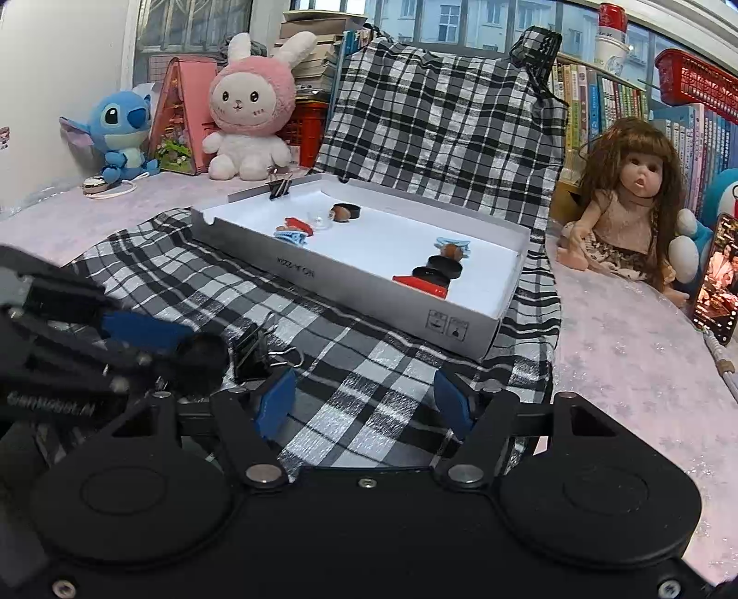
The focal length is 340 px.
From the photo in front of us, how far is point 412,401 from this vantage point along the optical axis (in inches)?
6.90

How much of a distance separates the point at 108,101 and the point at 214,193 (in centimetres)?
32.1

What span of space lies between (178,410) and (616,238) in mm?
495

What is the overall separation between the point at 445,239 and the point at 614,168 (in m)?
0.26

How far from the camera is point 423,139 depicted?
0.49m

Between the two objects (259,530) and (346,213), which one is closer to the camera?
(259,530)

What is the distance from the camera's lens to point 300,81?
0.54m

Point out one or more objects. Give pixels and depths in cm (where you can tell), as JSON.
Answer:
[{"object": "standing phone", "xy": [718, 296]}, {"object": "blue plush", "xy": [122, 126], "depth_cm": 45.5}, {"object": "binder clip", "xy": [278, 186], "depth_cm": 39.9}, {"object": "doll", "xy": [632, 202], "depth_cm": 34.4}, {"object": "pink rabbit plush", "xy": [251, 108], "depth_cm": 48.8}]

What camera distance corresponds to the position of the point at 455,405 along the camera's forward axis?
11.1cm

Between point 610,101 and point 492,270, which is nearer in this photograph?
point 492,270

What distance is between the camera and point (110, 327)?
0.14 meters

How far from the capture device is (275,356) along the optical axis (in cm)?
19.1

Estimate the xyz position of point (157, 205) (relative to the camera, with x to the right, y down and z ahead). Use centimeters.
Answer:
(-29.3, -12.0, 40.8)

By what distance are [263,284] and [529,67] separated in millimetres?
495

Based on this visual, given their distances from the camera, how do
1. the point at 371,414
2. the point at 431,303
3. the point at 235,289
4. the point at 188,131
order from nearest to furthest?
the point at 371,414 → the point at 431,303 → the point at 235,289 → the point at 188,131

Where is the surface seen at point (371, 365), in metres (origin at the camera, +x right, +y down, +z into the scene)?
(0.003, 0.043, 0.196)

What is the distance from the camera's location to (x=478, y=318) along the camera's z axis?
7.70 inches

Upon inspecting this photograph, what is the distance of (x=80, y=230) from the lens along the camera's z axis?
0.32m
